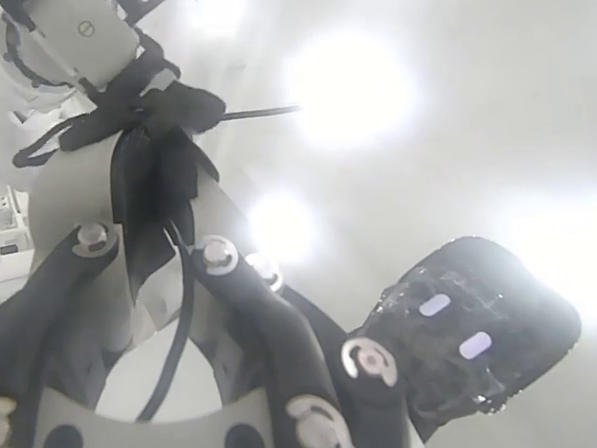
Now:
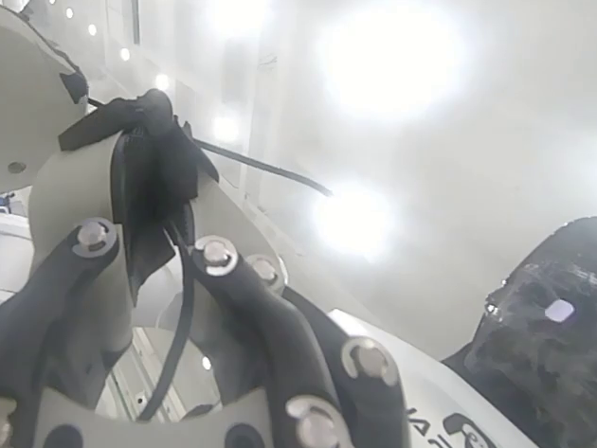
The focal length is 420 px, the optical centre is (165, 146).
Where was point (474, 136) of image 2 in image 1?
[404, 172]
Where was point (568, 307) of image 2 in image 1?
[440, 303]
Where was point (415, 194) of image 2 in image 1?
[344, 215]
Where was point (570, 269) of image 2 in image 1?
[449, 275]
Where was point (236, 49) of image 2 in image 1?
[209, 47]
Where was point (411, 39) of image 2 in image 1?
[369, 72]
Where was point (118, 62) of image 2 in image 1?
hidden
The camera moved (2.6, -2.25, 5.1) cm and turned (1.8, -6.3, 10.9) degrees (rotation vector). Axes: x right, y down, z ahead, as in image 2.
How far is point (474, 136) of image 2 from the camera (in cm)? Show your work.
Match in image 1: (404, 172)
Lens distortion: small
Without the rotation = (404, 172) rotated by (-1.8, 6.3, -10.9) degrees = (471, 134)
Parallax in x = 471 - 474 = -3 px, too small to triangulate
Depth ≈ 309.5 cm
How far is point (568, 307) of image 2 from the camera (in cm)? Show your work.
Match in image 1: (440, 303)
Lens distortion: small
Without the rotation = (440, 303) rotated by (-1.8, 6.3, -10.9) degrees = (545, 268)
Parallax in y = 268 - 307 = -39 px
Pixels from centre = 268 - 146 = 122 px
Depth = (focal length × move down - pixels from centre × move ahead) / parallax = (420 × (-2.25) - 122 × 5.1) / (-39) = (-945 - 622.2) / (-39) = -1567.2 / (-39) = 40.2 cm
